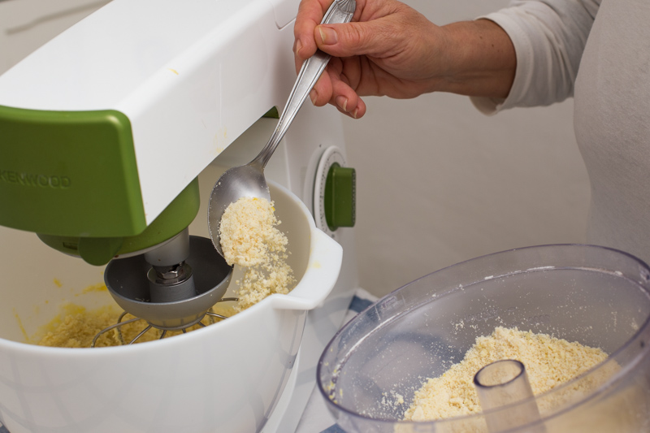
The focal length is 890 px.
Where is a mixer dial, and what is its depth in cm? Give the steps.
Position in the image: (334, 192)
Endpoints: (334, 146), (335, 238)
Size in pixels = √((335 − 334)² + (238 − 146)²) = 92 px
Real size ≈ 7.7 cm
Depth = focal length × real size / size in pixels = 890 × 7.7 / 92 = 74.5 cm
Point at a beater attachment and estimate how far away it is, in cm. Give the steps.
Position in the image: (169, 286)
Endpoints: (93, 339), (231, 266)
Size in pixels = √((231 − 93)² + (339 − 266)²) = 156 px
Real size ≈ 10.8 cm
Depth = focal length × real size / size in pixels = 890 × 10.8 / 156 = 61.6 cm
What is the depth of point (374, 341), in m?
0.592
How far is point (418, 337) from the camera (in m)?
0.609
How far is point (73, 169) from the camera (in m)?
0.483
